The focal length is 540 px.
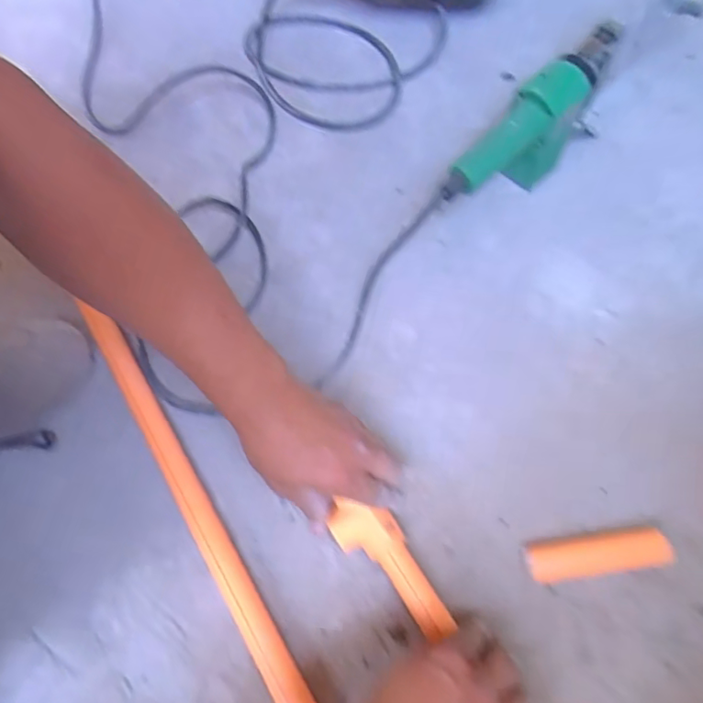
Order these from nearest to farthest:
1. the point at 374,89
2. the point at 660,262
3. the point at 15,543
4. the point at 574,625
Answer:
the point at 574,625
the point at 15,543
the point at 660,262
the point at 374,89

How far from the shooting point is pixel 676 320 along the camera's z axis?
53.0cm

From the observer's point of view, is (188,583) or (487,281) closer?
(188,583)

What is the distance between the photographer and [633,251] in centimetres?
56.1

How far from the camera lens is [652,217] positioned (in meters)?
0.581

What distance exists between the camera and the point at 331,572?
1.506 feet

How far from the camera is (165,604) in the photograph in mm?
452

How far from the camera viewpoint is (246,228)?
593 mm

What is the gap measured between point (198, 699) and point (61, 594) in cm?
14.9

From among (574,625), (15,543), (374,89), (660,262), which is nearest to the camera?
(574,625)

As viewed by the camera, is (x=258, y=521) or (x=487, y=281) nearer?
(x=258, y=521)

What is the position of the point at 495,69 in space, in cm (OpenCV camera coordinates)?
(18.1, -35.6, 68.0)

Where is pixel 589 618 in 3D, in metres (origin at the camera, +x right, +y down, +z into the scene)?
(0.190, 0.212, 0.430)

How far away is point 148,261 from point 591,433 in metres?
0.399

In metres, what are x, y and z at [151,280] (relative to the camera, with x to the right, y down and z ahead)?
(-0.122, -0.043, 0.329)

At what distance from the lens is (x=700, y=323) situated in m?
0.527

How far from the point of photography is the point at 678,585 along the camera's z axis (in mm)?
436

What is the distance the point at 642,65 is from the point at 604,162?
15.1 centimetres

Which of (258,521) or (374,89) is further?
(374,89)

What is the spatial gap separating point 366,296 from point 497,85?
1.130ft

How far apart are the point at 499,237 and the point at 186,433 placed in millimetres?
377

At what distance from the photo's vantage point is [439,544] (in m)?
0.463

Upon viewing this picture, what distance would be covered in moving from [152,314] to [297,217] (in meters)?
0.298
